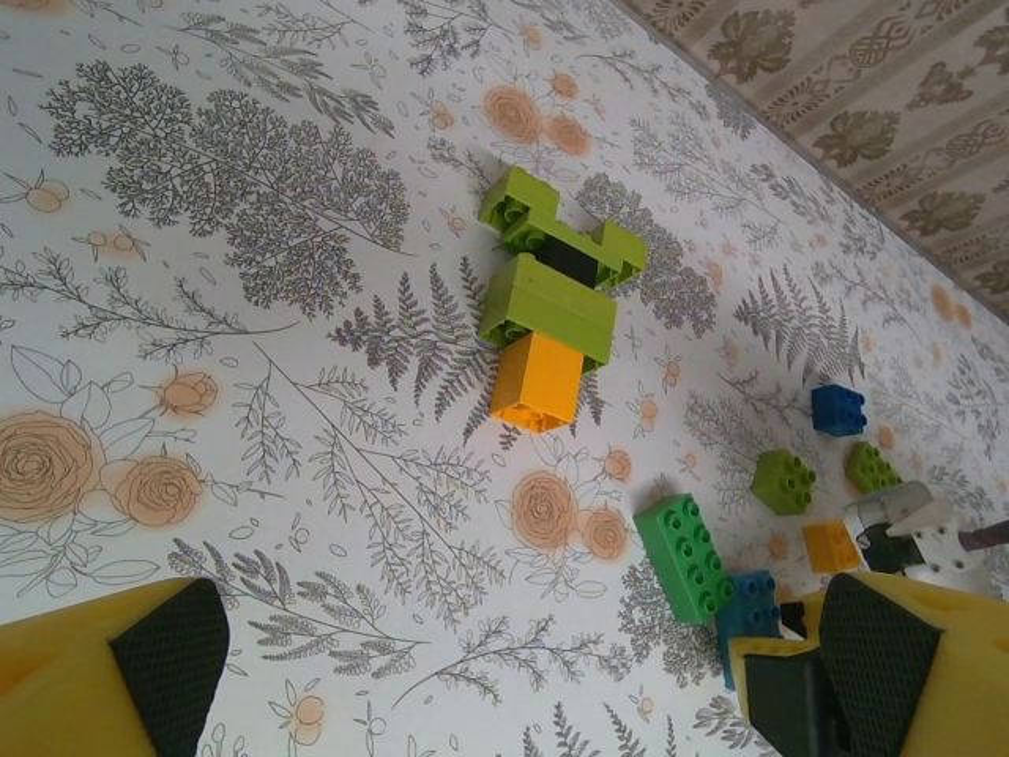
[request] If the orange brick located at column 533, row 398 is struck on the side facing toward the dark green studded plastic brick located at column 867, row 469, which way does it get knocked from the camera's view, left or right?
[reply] left
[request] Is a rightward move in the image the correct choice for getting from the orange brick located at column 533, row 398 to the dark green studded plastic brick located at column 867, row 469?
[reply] yes
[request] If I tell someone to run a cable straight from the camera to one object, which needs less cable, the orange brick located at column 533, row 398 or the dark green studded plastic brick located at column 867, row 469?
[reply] the orange brick
